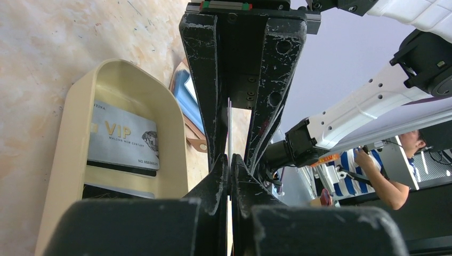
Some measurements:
### gripper has to go left to reach the dish located at [58, 160]? (Y/N)
Y

### How far does the dish located at [58, 160] lie from the point of view of this shot? No need to be exact.
about 151 mm

